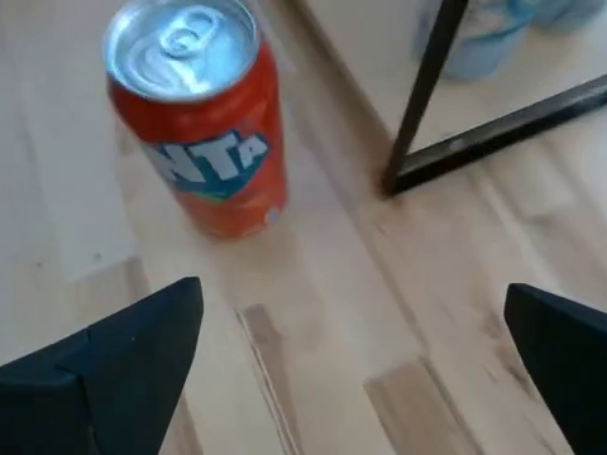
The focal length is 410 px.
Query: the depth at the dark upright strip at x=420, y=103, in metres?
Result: 0.180 metres.
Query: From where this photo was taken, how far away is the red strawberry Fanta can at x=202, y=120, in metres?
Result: 0.149 metres.
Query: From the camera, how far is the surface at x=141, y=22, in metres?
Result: 0.152 metres.
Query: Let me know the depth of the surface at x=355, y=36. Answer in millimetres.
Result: 256 millimetres.
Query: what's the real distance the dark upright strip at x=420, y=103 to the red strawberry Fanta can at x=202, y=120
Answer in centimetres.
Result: 9.5 centimetres.
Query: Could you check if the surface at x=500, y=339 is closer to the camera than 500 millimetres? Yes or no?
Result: Yes.
